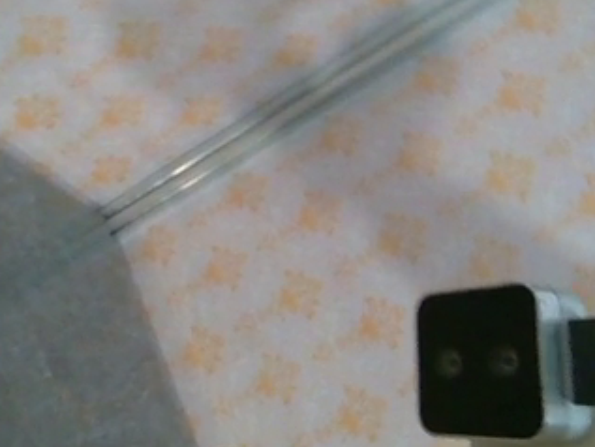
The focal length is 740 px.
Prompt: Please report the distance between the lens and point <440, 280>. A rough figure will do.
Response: 76 centimeters

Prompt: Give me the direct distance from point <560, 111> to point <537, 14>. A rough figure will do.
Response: 12 centimeters

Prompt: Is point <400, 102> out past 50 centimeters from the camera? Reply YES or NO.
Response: YES

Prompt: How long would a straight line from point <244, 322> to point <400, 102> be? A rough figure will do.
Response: 30 centimeters

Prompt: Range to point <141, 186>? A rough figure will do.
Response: 88 centimeters

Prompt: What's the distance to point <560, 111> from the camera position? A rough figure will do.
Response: 79 centimeters

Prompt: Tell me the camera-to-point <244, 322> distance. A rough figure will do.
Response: 81 centimeters

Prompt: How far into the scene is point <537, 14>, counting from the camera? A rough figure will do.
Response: 83 centimeters

